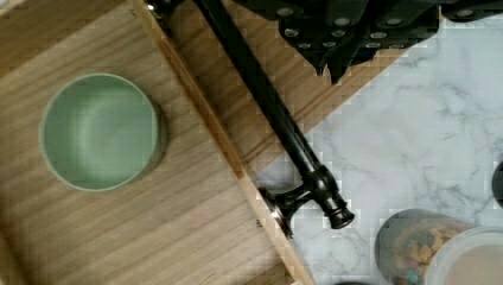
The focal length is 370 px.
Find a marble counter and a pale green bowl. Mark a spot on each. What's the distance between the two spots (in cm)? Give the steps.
Marble counter: pixel (427, 137), depth: about 41.8 cm
Pale green bowl: pixel (101, 130), depth: about 39.2 cm
Difference in the image plane: about 36.0 cm
Depth difference = 41.8 - 39.2 = 2.6 cm
Total distance = sqrt(difference in the image plane^2 + depth difference^2) = sqrt(36.0^2 + 2.6^2) = 36.1 cm
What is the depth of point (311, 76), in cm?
41.2
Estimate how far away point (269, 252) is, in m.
0.386
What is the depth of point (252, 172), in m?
0.374
